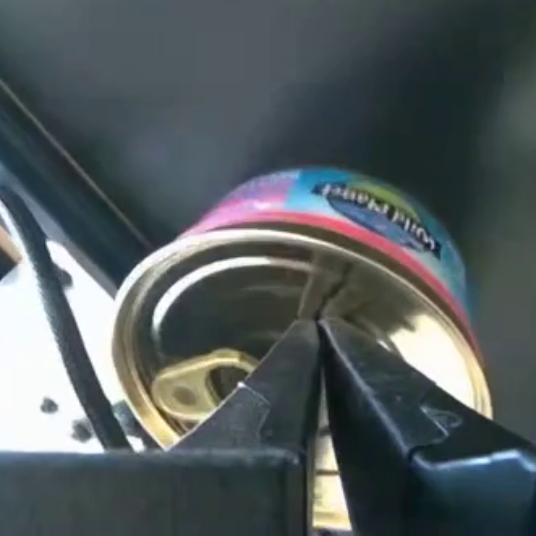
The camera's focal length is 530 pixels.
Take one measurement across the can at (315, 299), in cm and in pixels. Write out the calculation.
Real size ≈ 8.1 cm
Opposite edges: (114, 319), (465, 285)
Apparent size = √((465 - 114)² + (319 - 285)²) = 353 px
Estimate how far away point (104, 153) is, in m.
0.161
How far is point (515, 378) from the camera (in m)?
0.158
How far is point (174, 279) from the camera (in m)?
0.114
